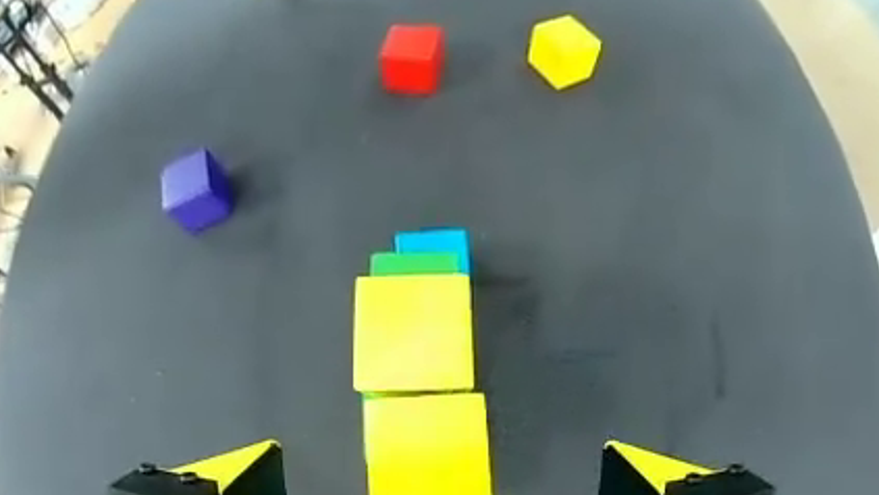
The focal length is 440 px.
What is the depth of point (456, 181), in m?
0.226
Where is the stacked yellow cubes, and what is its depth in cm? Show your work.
Location: (414, 329)
Opposite edges: (364, 400), (473, 389)
Size in the image = √((473 - 364)² + (400 - 389)²) = 110 px
Actual size ≈ 2.8 cm
Distance = focal length · actual size / size in the image = 440 · 2.8 / 110 = 11.2 cm
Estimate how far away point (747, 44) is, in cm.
27.3
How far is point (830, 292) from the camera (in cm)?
20.6
